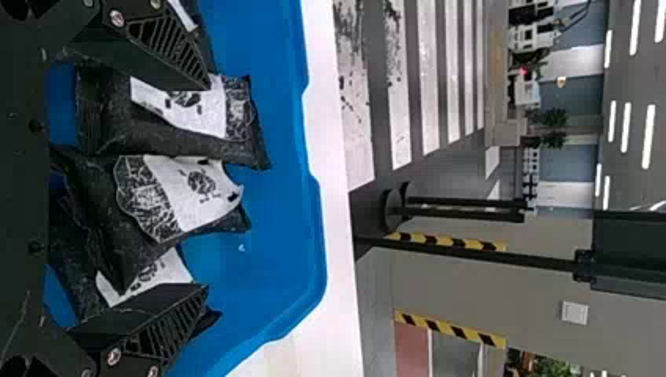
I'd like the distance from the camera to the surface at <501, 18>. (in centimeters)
698.9 centimeters
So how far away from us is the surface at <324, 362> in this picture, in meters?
0.471 meters
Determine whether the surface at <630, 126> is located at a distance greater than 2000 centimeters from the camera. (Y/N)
N
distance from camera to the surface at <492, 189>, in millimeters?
7041 millimeters
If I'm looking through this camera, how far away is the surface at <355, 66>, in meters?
2.047 meters
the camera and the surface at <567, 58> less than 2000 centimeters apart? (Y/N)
Y
